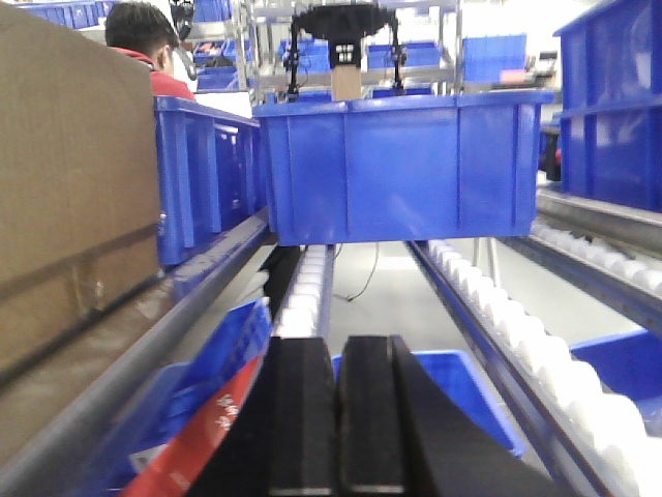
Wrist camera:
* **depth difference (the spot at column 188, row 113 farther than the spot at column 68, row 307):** 22 cm
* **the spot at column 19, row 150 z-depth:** 29 cm
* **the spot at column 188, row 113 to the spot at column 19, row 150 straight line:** 28 cm
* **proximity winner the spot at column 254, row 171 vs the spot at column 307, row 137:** the spot at column 307, row 137
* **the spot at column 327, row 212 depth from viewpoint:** 64 cm
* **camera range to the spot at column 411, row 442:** 8 cm
